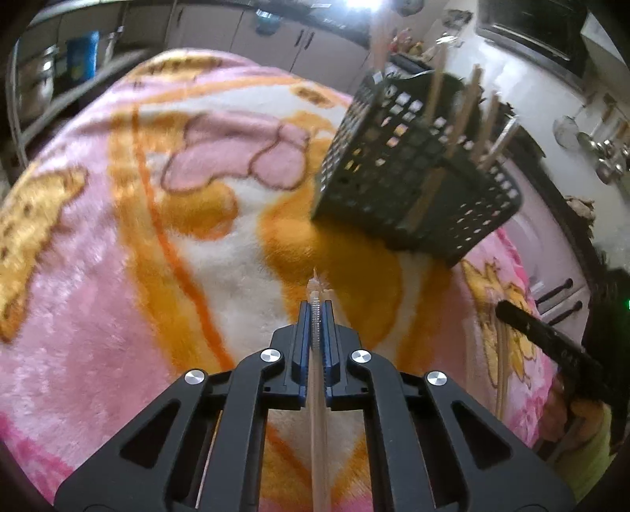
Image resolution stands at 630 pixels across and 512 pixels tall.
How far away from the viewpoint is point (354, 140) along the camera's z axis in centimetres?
14.8

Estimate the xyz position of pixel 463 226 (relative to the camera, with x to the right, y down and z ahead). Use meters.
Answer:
(0.144, -0.024, 0.203)

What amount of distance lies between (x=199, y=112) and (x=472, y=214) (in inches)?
12.17

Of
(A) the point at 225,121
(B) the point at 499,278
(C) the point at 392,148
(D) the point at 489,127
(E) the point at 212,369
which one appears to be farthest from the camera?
(B) the point at 499,278

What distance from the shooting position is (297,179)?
22.2cm

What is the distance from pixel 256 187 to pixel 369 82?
0.407 ft

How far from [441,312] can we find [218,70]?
0.507 m

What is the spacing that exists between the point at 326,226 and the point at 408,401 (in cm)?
15.5

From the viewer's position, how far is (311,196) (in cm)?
21.7

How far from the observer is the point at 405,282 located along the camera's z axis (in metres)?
0.203

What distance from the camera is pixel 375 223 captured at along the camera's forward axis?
20.9cm

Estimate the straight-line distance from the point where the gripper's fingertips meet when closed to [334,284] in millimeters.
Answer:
44

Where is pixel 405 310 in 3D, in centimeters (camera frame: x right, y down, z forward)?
(7.4, 4.8, 18.5)

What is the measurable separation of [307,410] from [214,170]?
0.192 meters

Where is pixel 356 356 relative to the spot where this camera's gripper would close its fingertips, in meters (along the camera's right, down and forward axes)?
(0.015, 0.002, -0.053)

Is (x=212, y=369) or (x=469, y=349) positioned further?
(x=469, y=349)

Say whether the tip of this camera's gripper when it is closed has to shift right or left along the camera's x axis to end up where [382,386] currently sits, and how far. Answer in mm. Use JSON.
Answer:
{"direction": "right", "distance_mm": 21}

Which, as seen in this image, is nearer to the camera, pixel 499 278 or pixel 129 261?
pixel 129 261

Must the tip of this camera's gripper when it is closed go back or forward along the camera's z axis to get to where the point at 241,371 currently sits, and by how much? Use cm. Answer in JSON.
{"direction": "back", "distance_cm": 6.2}

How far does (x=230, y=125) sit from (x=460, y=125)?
0.774 ft

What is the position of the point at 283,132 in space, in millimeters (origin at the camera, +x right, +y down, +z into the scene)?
(-36, -140, 263)

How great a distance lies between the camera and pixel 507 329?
0.235m

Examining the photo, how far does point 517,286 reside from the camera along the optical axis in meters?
0.317

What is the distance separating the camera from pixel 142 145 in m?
0.171

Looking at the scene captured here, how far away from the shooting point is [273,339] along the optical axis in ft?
0.301

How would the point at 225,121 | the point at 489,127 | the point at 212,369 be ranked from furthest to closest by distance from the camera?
the point at 225,121 > the point at 489,127 > the point at 212,369
